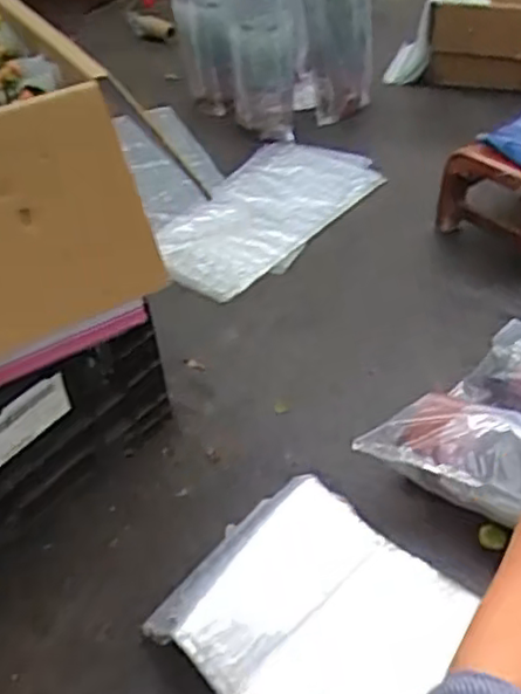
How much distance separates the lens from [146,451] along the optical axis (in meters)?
1.04

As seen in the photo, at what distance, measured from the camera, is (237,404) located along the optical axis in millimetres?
1106

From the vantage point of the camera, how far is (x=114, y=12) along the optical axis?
233.0 centimetres

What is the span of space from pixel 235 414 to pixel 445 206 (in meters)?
0.55

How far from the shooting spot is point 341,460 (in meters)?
1.02

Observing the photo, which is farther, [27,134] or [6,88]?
[6,88]

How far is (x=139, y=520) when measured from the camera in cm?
94.3

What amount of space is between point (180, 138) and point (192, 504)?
104.2cm

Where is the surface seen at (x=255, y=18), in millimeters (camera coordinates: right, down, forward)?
(-9, -654, 1522)

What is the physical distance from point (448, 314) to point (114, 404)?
1.751ft

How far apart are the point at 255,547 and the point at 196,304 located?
51.4cm

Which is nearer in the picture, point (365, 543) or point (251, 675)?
point (251, 675)

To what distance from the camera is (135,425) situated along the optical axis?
103.3 centimetres

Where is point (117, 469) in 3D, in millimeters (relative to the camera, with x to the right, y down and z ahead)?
(-180, 155, 998)

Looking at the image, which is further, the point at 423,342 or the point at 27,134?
the point at 423,342

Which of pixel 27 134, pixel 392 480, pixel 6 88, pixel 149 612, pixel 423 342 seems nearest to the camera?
pixel 27 134

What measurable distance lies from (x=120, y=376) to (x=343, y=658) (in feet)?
1.40

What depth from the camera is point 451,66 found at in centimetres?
166.8

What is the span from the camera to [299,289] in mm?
1285

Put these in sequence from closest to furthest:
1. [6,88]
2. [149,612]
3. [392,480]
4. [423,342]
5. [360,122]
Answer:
[6,88]
[149,612]
[392,480]
[423,342]
[360,122]

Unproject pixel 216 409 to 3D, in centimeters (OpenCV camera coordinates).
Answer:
(-6.2, 8.7, 110.0)

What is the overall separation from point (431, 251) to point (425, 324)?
19.9cm

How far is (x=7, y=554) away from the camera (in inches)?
34.33
